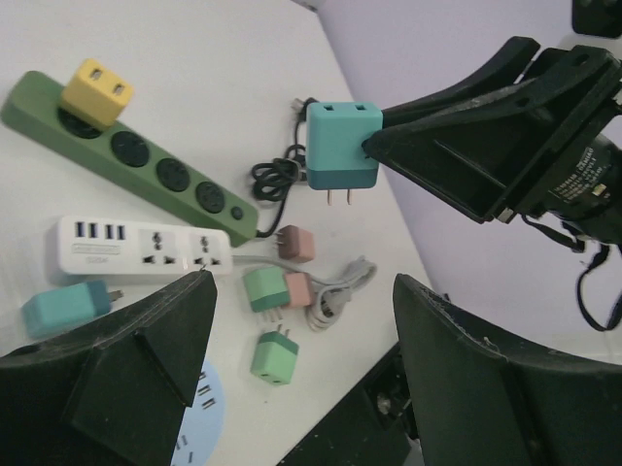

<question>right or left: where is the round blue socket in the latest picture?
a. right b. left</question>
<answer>b. left</answer>
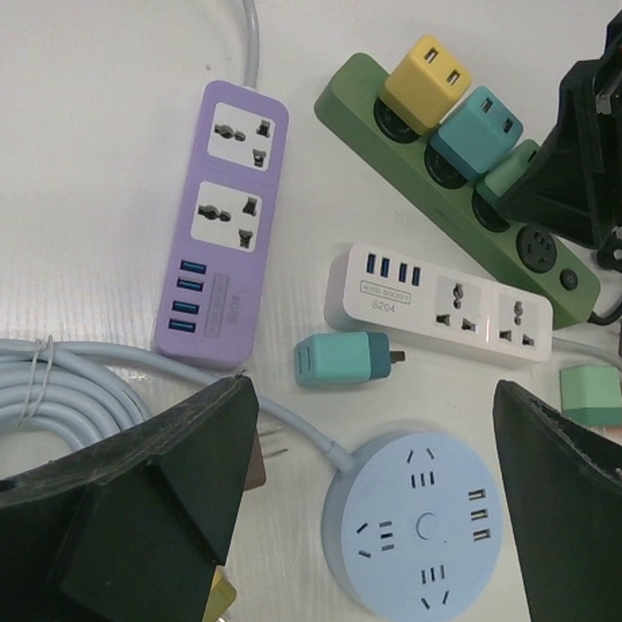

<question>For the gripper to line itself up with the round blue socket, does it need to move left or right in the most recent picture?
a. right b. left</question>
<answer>a. right</answer>
